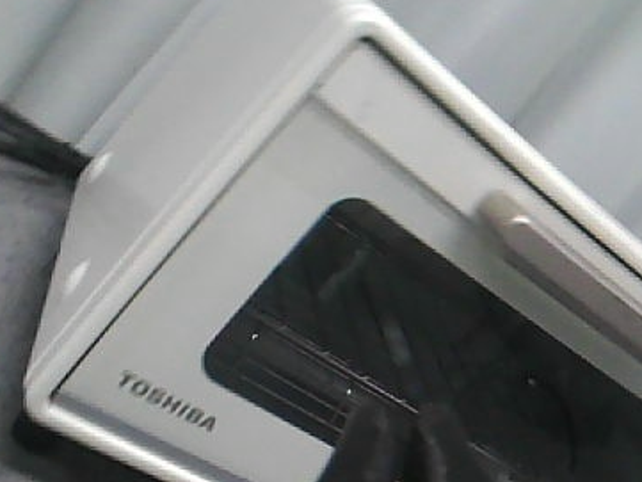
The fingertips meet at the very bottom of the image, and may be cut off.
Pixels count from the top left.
tool tip to the oven @ (192,292), distance please
a: 57 cm b: 21 cm c: 34 cm d: 12 cm
Answer: b
